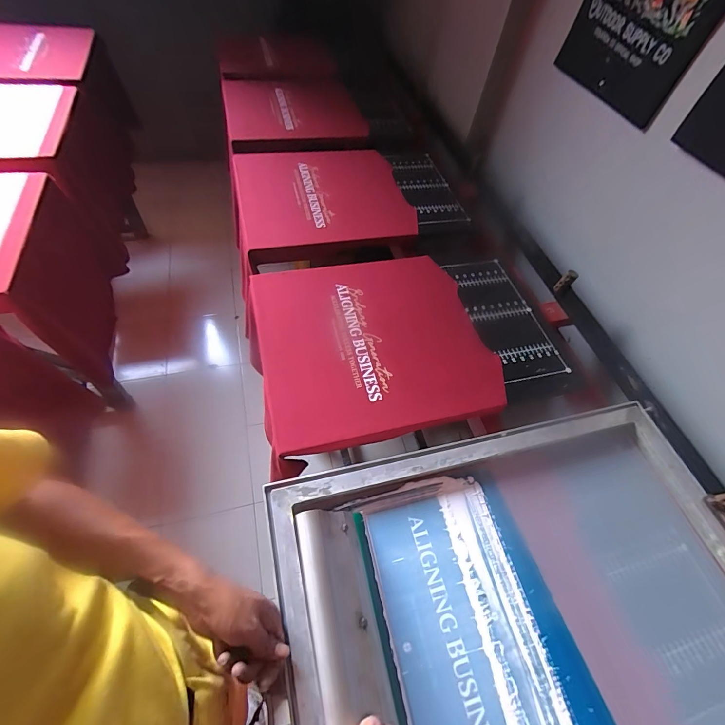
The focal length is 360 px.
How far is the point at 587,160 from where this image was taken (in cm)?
80.2

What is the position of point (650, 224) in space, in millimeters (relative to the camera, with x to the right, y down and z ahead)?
(567, -272, 716)

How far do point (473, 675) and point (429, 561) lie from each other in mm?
129

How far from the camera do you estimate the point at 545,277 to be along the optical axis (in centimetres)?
89.3

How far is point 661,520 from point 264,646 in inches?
23.29

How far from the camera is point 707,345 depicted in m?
0.72

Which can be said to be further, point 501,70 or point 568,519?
point 501,70

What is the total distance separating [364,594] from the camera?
0.45 metres

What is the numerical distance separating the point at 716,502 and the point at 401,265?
0.68 m

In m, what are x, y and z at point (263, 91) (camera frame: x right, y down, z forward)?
(-0.311, -0.852, 1.146)

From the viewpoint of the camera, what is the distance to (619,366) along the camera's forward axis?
69.9 centimetres

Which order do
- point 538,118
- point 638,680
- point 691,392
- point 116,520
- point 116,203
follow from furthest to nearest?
point 116,203, point 538,118, point 691,392, point 638,680, point 116,520

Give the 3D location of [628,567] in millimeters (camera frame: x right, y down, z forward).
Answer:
(380, 293, 520)

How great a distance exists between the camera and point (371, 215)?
901 mm

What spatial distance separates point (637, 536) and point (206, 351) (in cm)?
193.3

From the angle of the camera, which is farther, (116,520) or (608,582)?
(608,582)

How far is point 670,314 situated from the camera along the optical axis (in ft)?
2.44

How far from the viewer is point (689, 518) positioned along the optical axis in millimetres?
562

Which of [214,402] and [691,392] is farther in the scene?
[214,402]

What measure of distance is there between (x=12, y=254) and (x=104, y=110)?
19.53 inches

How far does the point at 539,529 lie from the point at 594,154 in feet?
2.54

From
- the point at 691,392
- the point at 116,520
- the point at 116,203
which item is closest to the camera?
the point at 116,520

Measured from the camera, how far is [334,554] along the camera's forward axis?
436mm
